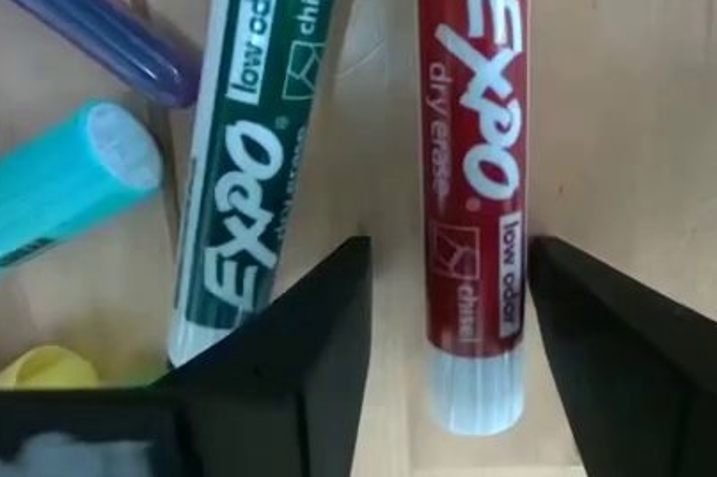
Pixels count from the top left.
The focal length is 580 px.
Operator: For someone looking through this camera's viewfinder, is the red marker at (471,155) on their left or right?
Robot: right
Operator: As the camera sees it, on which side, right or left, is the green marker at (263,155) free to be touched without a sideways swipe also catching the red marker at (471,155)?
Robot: left
